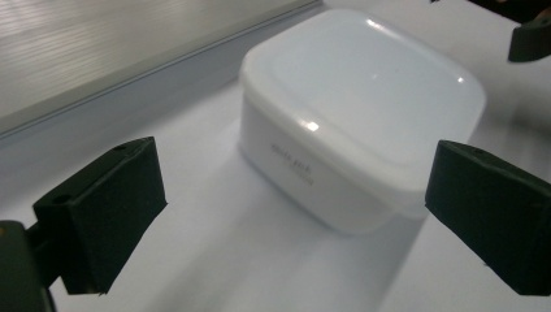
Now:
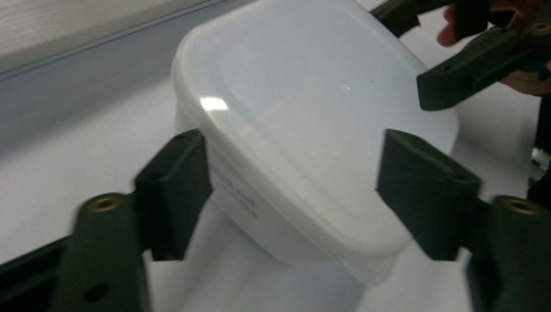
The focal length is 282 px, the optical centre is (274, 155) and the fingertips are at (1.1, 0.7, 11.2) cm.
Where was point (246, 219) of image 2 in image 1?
[302, 189]
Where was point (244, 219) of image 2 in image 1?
[301, 189]
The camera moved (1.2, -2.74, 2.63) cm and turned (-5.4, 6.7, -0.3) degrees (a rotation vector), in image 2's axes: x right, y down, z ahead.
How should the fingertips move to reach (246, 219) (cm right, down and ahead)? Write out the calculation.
In image 1: (302, 189)
Lens distortion: small
Corrected for the turn = (302, 189) rotated by (5.4, -6.7, 0.3) degrees = (269, 162)
Shift in y = 162 - 219 = -57 px
Pixels from centre = 162 - 155 = 7 px
Depth = (focal length · move down - pixels from centre · move ahead) / shift = (282 · (-2.74) - 7 · 2.63) / (-57) = (-772.68 - 18.41) / (-57) = -791.09 / (-57) = 13.9 cm
Right of the camera = (x - centre x) · depth / focal length = (246 - 274) · 13.9 / 282 = -1.4 cm
Down from the camera = (y - centre y) · depth / focal length = (219 - 155) · 13.9 / 282 = 3.2 cm
Offset = (right, down, depth) - fingertips = (-1.4, 3.2, 13.9) - (1.1, 0.7, 11.2) = (-2.5, 2.5, 2.7) cm
Is that point where the fingertips would close? no
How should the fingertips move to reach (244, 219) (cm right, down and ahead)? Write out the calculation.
In image 1: (301, 189)
Lens distortion: small
Corrected for the turn = (301, 189) rotated by (5.4, -6.7, 0.3) degrees = (268, 162)
Shift in y = 162 - 219 = -57 px
Pixels from centre = 162 - 155 = 7 px
Depth = (focal length · move down - pixels from centre · move ahead) / shift = (282 · (-2.74) - 7 · 2.63) / (-57) = (-772.68 - 18.41) / (-57) = -791.09 / (-57) = 13.9 cm
Right of the camera = (x - centre x) · depth / focal length = (244 - 274) · 13.9 / 282 = -1.5 cm
Down from the camera = (y - centre y) · depth / focal length = (219 - 155) · 13.9 / 282 = 3.2 cm
Offset = (right, down, depth) - fingertips = (-1.5, 3.2, 13.9) - (1.1, 0.7, 11.2) = (-2.6, 2.5, 2.7) cm
Is that point where the fingertips would close? no
